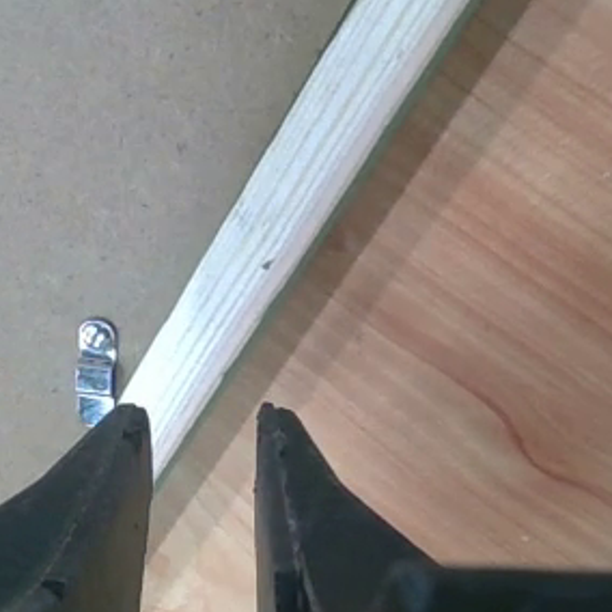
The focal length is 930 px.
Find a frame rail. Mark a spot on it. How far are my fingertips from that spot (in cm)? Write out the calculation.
Where the fingertips would meet: pixel (190, 430), depth ≈ 14.9 cm
Frame rail: pixel (360, 89), depth ≈ 15.8 cm
Forward = object depth − fingertip depth = 15.8 − 14.9 = 0.9 cm
Right of the fingertips ≈ 2.9 cm
Down from the fingertips ≈ -5.7 cm
Total distance = √(forward² + right² + down²) = √(0.9² + 2.9² + (-5.7)²) = 6.5 cm
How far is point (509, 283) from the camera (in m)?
0.170
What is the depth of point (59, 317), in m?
0.199
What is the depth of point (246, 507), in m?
0.204
